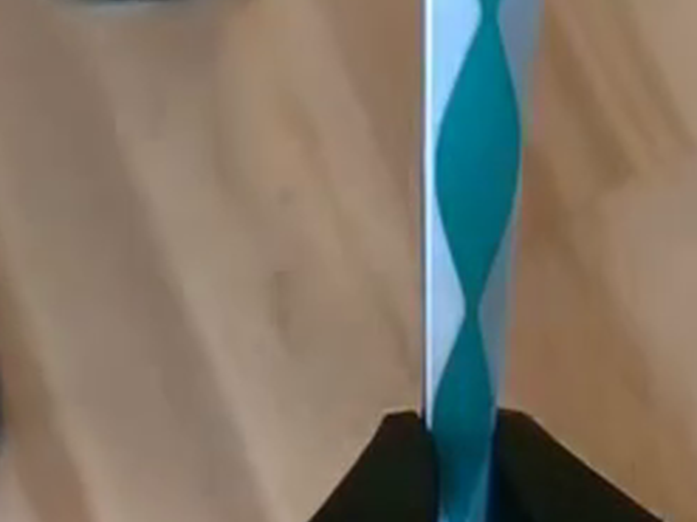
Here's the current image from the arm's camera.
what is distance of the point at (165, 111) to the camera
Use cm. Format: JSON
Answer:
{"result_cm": 22.0}
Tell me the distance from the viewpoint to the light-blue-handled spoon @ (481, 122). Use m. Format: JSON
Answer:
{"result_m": 0.078}
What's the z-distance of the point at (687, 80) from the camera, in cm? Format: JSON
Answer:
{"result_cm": 18.0}
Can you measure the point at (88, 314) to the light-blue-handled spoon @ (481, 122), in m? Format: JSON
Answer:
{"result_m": 0.163}
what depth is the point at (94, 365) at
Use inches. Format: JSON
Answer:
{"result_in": 8.7}
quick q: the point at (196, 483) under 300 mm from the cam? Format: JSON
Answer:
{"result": true}
